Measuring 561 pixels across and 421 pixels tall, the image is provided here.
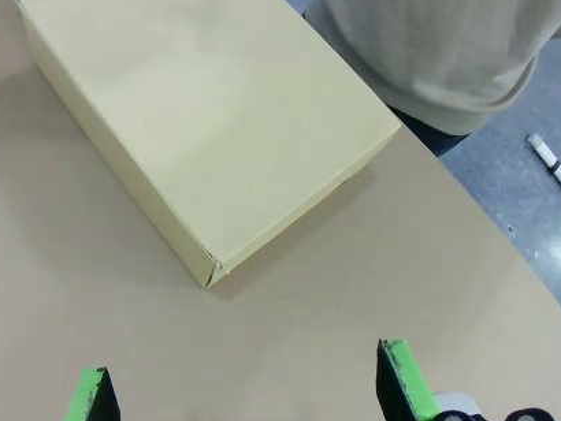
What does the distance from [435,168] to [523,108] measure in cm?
152.2

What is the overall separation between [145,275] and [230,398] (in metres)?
0.146

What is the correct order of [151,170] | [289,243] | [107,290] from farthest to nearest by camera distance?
[289,243] → [107,290] → [151,170]

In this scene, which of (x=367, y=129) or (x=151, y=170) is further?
(x=367, y=129)

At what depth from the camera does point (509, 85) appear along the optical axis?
63.9 cm

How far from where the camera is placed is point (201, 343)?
0.465 meters

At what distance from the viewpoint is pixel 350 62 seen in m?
0.725

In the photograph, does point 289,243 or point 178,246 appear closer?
point 178,246

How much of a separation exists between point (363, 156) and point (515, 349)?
315mm

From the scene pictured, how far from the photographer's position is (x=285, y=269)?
1.658ft

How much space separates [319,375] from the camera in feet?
1.574

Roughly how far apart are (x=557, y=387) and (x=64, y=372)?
1.859 feet

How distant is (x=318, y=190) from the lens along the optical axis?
40.6cm

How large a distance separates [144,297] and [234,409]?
140mm

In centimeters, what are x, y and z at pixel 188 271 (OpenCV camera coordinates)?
(-9.0, 6.0, 48.3)

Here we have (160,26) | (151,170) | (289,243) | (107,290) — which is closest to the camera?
(151,170)

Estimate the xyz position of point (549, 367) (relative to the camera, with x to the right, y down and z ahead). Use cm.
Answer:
(33.6, 19.5, 53.8)

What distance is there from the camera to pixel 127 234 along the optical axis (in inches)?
18.96

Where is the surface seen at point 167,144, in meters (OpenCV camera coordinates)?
(-0.091, -0.053, 0.391)

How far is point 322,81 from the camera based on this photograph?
0.441 metres

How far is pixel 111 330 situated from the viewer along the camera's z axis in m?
0.450

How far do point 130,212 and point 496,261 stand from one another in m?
0.423

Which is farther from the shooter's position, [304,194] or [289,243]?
[289,243]
